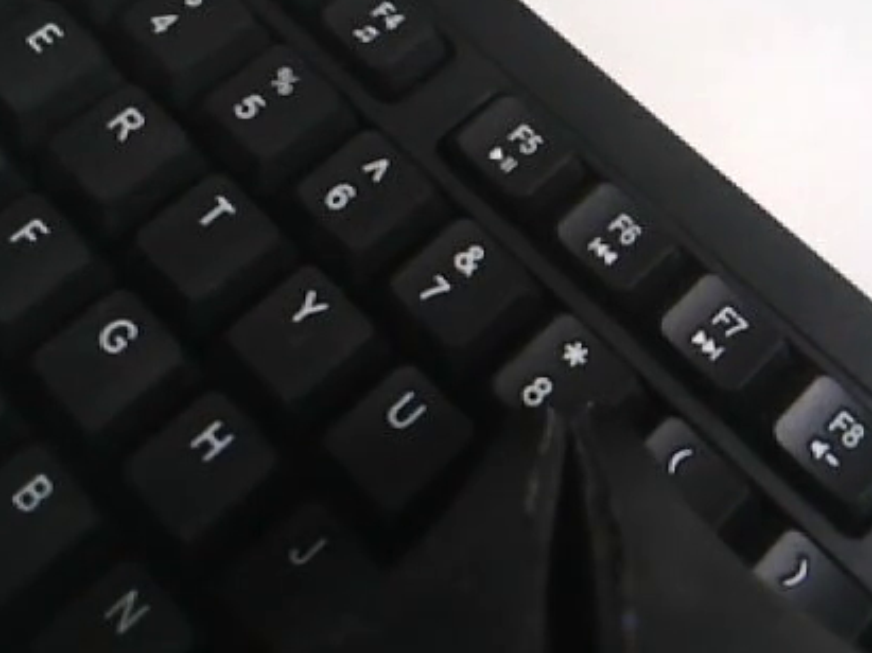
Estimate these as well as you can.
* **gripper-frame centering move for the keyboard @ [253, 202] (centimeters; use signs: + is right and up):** -4.1, 3.0
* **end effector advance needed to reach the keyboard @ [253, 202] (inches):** 1.3
